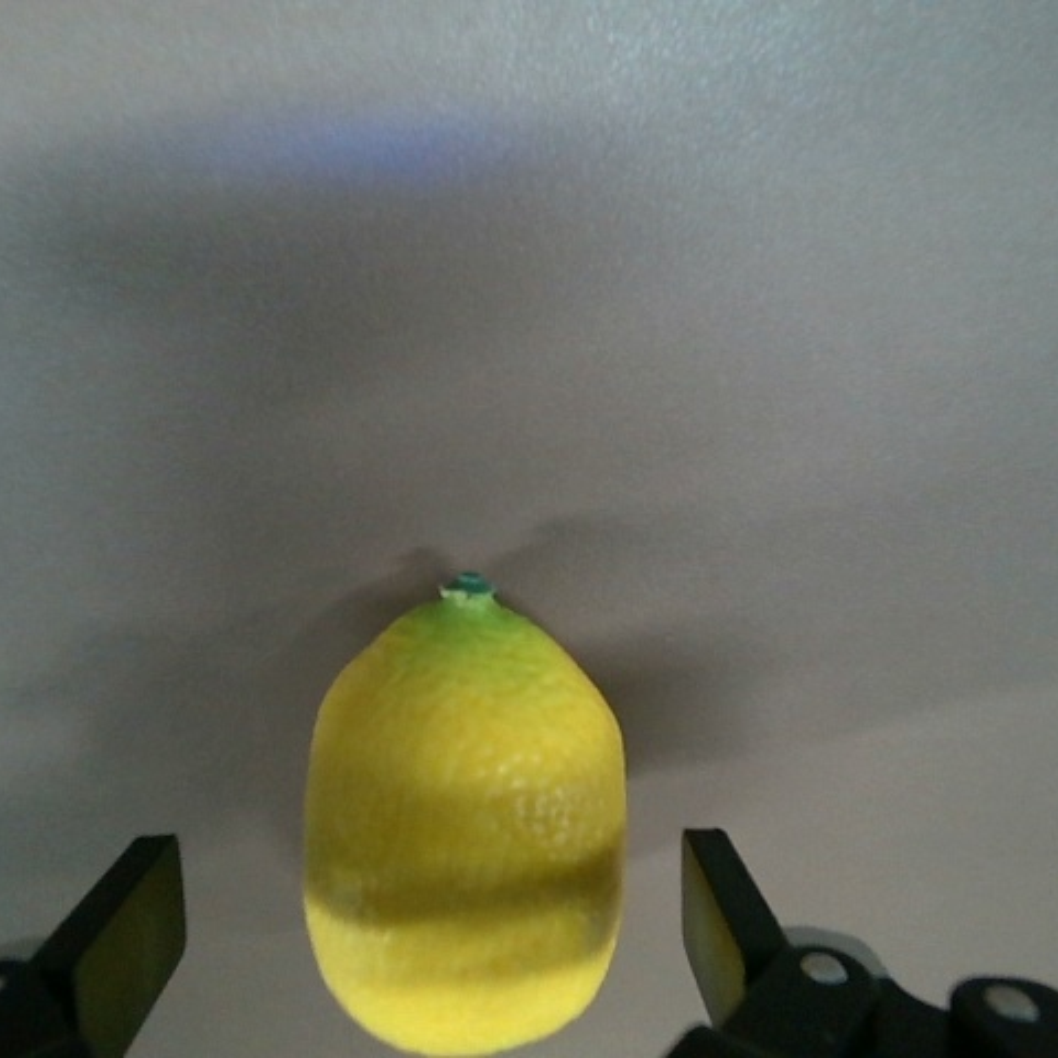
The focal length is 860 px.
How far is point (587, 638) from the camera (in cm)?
17.8
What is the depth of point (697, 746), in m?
0.19
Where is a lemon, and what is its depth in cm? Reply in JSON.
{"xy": [468, 783], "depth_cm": 13.2}
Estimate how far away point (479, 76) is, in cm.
13.4
